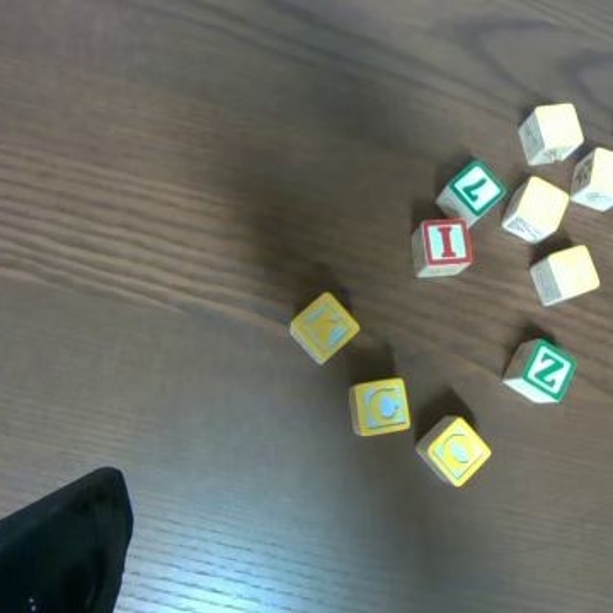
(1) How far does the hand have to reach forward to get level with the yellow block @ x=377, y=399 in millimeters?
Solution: 196
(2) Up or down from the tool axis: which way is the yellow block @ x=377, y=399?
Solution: down
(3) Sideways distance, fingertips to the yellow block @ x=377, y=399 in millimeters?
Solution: 8 left
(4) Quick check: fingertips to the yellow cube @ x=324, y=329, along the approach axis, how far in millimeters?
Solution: 215
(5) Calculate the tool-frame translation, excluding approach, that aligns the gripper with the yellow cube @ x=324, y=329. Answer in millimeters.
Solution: 39 left, 83 down
